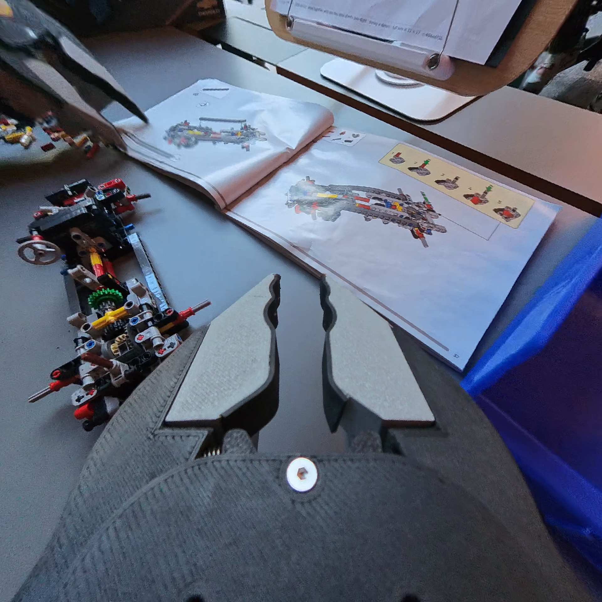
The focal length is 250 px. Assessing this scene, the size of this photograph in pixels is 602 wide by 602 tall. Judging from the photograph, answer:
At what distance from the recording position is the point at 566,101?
144.1 cm

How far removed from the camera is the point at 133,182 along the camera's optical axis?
306mm

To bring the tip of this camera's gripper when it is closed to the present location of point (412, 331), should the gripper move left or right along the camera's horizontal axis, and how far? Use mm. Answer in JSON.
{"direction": "right", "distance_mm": 85}

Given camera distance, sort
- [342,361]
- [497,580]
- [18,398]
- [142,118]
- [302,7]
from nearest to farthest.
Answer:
[497,580] → [342,361] → [18,398] → [302,7] → [142,118]

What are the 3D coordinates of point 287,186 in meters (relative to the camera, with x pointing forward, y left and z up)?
(0.276, 0.015, 0.125)

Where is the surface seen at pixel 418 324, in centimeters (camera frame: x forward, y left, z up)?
(19.4, -9.1, -1.8)

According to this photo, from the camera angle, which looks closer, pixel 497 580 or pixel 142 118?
pixel 497 580

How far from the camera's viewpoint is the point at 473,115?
12.70 inches

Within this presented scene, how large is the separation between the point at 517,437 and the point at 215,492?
0.445ft

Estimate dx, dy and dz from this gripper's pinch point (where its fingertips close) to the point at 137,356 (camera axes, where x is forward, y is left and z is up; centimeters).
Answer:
(3.2, 11.9, -5.4)

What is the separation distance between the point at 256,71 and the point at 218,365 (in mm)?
532

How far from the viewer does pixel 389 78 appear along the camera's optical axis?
0.365 m

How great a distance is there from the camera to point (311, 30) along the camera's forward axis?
29.5 centimetres

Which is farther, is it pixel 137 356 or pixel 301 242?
pixel 301 242

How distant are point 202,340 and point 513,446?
14.2 centimetres

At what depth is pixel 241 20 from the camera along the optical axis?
1.775 ft

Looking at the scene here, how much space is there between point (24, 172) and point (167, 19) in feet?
1.619

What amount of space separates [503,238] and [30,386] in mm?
409

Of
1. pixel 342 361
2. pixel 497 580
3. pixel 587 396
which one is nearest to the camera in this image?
pixel 497 580

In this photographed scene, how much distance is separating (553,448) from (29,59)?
0.563 meters

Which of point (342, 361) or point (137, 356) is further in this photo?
point (137, 356)

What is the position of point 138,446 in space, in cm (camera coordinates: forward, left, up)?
(5.8, 3.7, -3.3)

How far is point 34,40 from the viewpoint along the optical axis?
0.267m

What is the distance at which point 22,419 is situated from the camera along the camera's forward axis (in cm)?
18.4

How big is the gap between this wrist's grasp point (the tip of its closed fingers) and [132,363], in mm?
127

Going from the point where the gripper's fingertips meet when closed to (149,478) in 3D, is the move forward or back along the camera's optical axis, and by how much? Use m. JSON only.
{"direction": "back", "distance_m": 0.101}

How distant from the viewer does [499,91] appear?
1.129 feet
